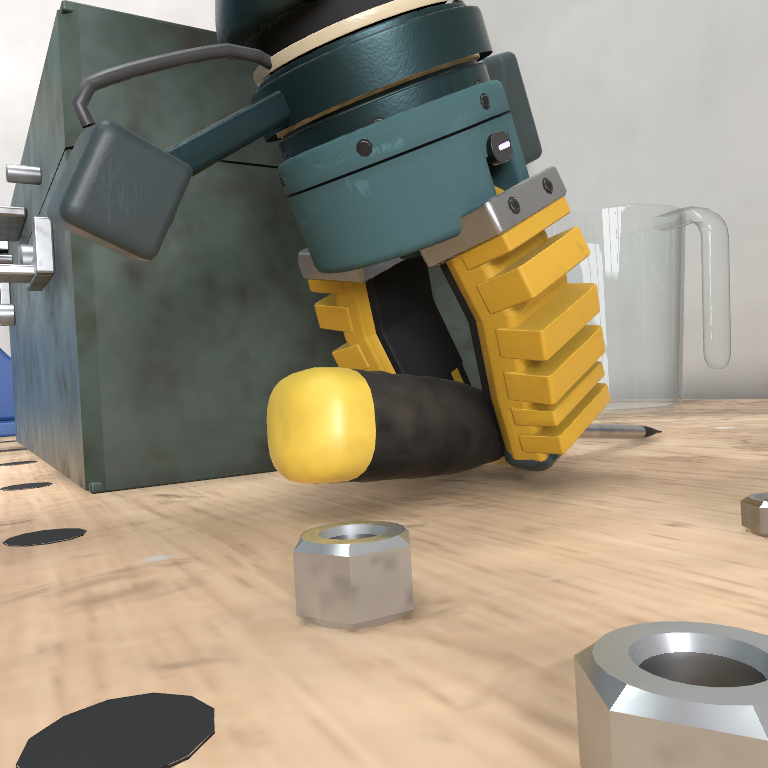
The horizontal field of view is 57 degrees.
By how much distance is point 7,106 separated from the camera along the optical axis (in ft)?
5.177

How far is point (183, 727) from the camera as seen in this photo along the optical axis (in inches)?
2.84

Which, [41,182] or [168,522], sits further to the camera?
[41,182]

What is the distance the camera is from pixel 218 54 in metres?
0.174

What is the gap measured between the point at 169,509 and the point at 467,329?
17.5 cm

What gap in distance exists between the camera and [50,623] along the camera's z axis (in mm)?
109

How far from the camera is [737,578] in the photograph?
112 mm

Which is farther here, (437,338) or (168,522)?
(437,338)

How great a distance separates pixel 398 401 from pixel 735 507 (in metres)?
0.085

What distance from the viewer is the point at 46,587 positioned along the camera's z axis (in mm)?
130

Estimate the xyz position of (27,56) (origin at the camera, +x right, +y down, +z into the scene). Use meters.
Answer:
(-0.812, -0.746, 1.600)

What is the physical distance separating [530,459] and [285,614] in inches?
4.70

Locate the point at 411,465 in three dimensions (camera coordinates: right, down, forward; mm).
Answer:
(7, 22, 190)

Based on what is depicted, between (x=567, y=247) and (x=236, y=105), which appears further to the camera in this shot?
(x=236, y=105)

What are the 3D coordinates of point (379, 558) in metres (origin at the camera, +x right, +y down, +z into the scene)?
(-0.001, 0.025, 0.099)

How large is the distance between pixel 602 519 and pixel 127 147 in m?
0.133

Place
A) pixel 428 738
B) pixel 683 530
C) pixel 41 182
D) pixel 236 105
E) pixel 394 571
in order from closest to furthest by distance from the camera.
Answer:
1. pixel 428 738
2. pixel 394 571
3. pixel 683 530
4. pixel 236 105
5. pixel 41 182

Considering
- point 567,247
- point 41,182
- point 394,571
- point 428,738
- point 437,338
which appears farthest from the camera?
point 41,182

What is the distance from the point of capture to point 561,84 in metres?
0.792

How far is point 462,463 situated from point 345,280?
68 mm

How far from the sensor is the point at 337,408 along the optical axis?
17.1 cm

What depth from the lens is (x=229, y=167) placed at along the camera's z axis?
276 millimetres

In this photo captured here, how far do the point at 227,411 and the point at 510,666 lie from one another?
20.6 cm
